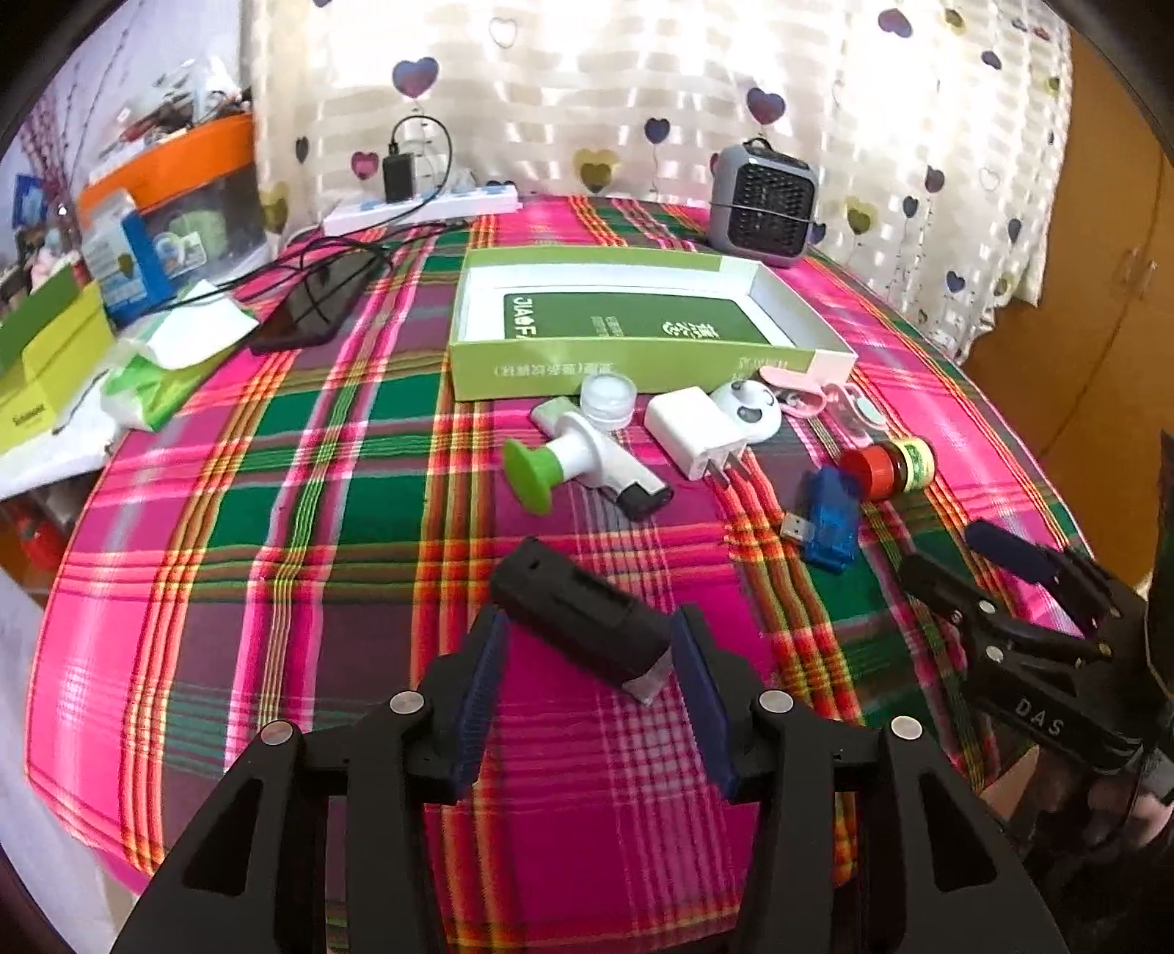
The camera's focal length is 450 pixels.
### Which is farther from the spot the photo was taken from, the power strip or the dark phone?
The power strip.

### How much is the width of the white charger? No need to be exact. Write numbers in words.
Four centimetres.

